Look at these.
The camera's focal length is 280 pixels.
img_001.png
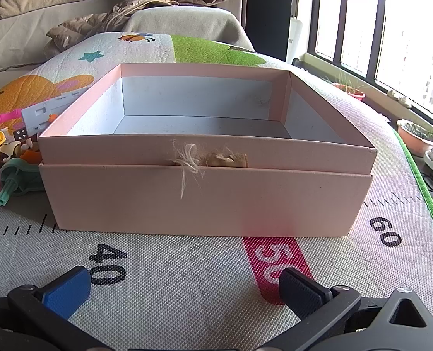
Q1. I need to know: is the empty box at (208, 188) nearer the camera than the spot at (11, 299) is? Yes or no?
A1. no

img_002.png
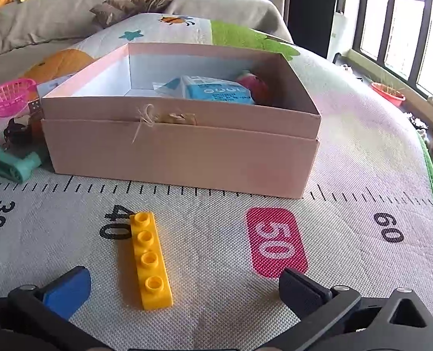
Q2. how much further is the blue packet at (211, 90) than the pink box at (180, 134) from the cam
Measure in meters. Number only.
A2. 0.065

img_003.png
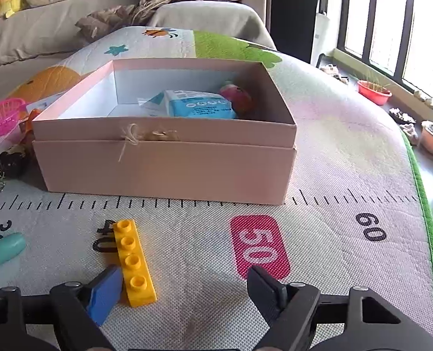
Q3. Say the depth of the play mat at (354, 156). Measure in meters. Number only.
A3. 0.302

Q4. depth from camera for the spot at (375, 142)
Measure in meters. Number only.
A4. 0.327

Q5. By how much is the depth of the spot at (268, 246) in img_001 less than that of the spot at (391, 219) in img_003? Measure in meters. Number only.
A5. 0.041

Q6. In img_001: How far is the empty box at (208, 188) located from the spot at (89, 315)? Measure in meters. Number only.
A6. 0.094

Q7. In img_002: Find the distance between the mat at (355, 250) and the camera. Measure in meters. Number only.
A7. 0.177

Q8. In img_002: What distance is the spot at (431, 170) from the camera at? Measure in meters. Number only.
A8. 0.278

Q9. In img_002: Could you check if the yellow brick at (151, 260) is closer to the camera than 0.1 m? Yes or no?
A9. no

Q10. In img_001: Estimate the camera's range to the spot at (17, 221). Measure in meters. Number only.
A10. 0.174

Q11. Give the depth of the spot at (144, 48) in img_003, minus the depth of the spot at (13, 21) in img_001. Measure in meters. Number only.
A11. -0.457

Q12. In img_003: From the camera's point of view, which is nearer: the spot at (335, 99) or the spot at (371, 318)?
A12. spot at (371, 318)

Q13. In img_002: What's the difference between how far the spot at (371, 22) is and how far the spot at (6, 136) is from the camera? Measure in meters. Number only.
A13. 2.661

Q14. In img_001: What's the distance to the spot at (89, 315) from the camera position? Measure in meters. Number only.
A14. 0.124

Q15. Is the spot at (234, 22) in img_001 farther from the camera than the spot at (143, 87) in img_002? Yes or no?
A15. yes

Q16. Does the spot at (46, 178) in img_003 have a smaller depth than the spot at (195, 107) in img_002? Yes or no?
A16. no

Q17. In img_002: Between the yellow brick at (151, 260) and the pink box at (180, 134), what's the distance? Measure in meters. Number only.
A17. 0.085

